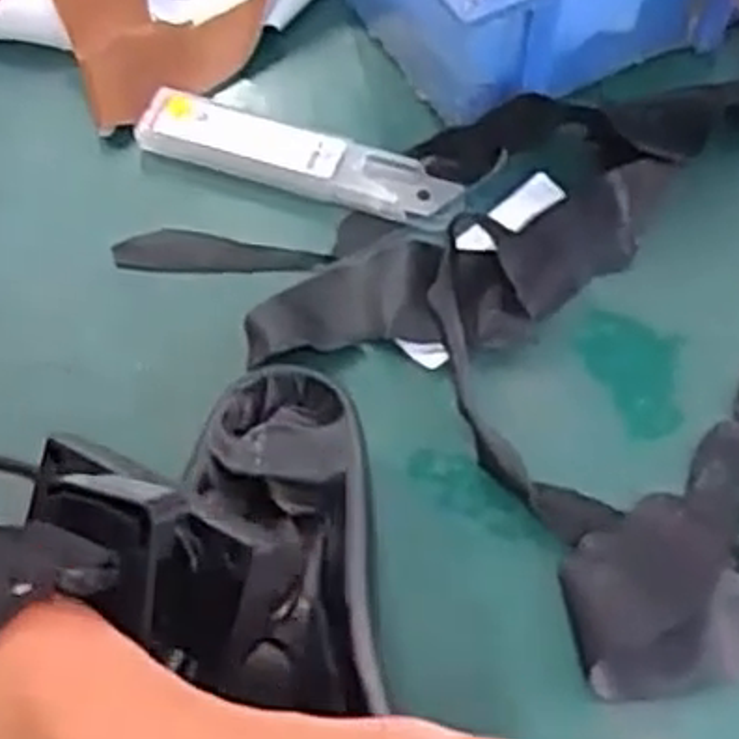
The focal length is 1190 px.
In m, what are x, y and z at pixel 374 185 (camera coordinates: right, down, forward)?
(0.002, -0.068, 0.435)

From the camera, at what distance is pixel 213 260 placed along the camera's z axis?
1.416 ft

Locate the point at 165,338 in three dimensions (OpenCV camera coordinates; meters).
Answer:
(-0.072, -0.011, 0.416)

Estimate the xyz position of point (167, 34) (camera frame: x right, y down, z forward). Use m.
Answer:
(-0.082, -0.136, 0.473)

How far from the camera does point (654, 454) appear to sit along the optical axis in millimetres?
391

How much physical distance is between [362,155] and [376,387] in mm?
94

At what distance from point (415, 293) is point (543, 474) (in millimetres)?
80

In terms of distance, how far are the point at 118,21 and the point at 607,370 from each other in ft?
0.789

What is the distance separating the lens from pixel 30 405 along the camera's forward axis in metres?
0.409

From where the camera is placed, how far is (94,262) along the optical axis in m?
0.431

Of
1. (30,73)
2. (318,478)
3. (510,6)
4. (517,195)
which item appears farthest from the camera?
(30,73)

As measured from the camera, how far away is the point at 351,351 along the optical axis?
1.343 ft

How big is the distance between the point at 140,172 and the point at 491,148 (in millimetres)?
135

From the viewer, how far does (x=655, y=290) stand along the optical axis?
0.424 m

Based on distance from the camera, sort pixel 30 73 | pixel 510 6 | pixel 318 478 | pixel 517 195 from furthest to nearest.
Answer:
1. pixel 30 73
2. pixel 517 195
3. pixel 510 6
4. pixel 318 478

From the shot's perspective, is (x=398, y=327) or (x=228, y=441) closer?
(x=228, y=441)

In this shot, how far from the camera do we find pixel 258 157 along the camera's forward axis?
0.444m

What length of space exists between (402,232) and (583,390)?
8.9 cm

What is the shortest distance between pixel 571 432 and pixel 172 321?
143mm

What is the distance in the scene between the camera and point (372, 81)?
0.476 meters

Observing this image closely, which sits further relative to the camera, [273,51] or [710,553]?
[273,51]

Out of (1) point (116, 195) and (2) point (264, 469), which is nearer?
(2) point (264, 469)

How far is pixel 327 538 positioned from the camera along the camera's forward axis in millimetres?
340
